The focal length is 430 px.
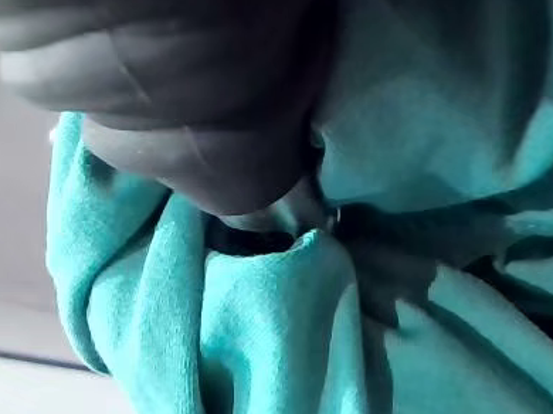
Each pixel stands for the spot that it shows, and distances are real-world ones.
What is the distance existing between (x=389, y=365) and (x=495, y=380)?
1.8cm

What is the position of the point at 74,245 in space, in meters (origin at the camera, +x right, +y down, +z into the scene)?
(-0.038, 0.007, 0.084)

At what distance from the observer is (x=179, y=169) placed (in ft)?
0.23

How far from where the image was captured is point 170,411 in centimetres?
7.9

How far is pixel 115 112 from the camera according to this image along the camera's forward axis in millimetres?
66

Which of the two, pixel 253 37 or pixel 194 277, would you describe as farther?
pixel 194 277

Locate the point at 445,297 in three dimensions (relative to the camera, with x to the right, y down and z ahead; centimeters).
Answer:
(3.0, 1.6, 7.6)

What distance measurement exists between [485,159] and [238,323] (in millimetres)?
48

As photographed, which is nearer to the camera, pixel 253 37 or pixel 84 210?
pixel 253 37

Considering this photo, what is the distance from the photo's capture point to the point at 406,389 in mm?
72

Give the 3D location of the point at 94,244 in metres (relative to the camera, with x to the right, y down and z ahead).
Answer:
(-0.035, 0.007, 0.084)

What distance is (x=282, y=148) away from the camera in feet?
0.22

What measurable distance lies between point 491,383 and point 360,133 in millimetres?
46

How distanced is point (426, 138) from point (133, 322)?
0.06 meters

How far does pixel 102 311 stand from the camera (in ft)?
0.29

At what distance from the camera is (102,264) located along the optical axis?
0.09 metres

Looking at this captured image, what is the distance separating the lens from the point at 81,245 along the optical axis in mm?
84

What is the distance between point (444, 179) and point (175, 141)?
44 mm

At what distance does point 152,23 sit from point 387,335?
2.42 inches

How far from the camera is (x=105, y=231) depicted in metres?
0.08
